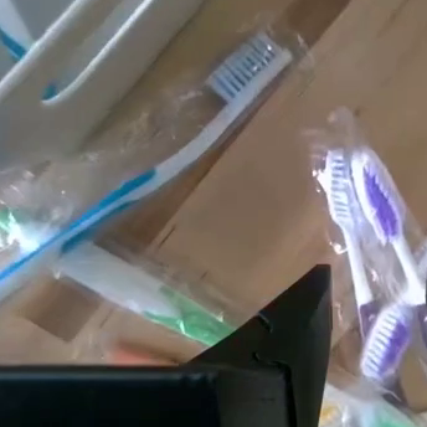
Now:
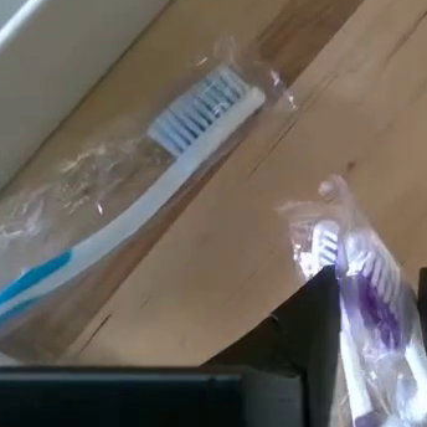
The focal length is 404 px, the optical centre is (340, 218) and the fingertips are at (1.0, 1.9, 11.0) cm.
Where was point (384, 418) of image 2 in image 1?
[382, 305]
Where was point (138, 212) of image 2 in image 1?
[201, 142]
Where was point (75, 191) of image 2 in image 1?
[154, 126]
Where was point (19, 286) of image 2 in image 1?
[119, 192]
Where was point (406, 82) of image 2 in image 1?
[399, 47]
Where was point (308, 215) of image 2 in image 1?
[322, 141]
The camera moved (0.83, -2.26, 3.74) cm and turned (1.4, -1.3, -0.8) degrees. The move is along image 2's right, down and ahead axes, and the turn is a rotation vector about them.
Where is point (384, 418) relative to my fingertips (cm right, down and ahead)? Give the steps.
In image 1: (382, 305)
Lens distortion: small
Without the rotation = (382, 305) rotated by (-1.4, 1.3, 0.8) degrees = (390, 316)
Shift in y = 316 - 418 = -102 px
Pixels from centre = 316 - 218 = 98 px
Depth = (focal length * move down - pixels from centre * move ahead) / shift = (404 * (-2.26) - 98 * 3.74) / (-102) = (-913.04 - 366.52) / (-102) = -1279.56 / (-102) = 12.5 cm
Right of the camera = (x - centre x) * depth / focal length = (384 - 340) * 12.5 / 404 = 1.4 cm
Down from the camera = (y - centre y) * depth / focal length = (418 - 218) * 12.5 / 404 = 6.2 cm
From the fingertips = (right, down, depth) - fingertips = (1.4, 6.2, 12.5) - (1.0, 1.9, 11.0) = (0.4, 4.3, 1.5) cm
Would closing now pinch that exact spot? no
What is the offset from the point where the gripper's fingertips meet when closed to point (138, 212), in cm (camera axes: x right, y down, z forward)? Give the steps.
In image 1: (201, 142)
Lens distortion: small
Without the rotation = (201, 142) rotated by (-1.4, 1.3, 0.8) degrees = (213, 151)
Shift in x = 213 - 138 = 75 px
Pixels from centre = 213 - 340 = -127 px
Depth = (focal length * move right - pixels from centre * move ahead) / shift = (404 * 0.83 - (-127) * 3.74) / 75 = (335.32 - (-474.98)) / 75 = 810.3 / 75 = 10.8 cm
Right of the camera = (x - centre x) * depth / focal length = (138 - 340) * 10.8 / 404 = -5.4 cm
Down from the camera = (y - centre y) * depth / focal length = (212 - 218) * 10.8 / 404 = -0.2 cm
From the fingertips = (right, down, depth) - fingertips = (-5.4, -0.2, 10.8) - (1.0, 1.9, 11.0) = (-6.4, -2.1, -0.2) cm
Would closing now pinch that exact spot? no
